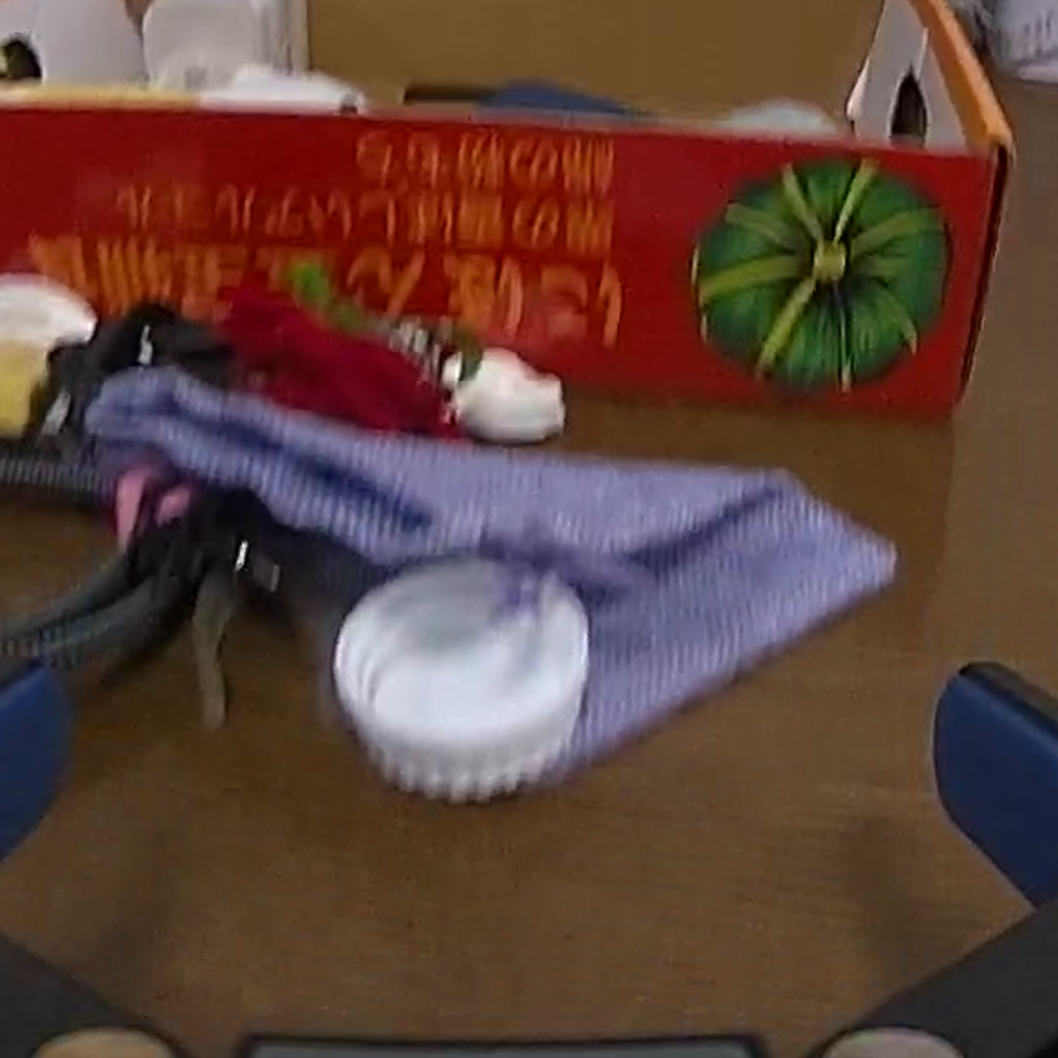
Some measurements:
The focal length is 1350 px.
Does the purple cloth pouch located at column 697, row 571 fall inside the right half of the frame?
Yes.
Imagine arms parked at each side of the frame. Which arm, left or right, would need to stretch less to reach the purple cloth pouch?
Right.
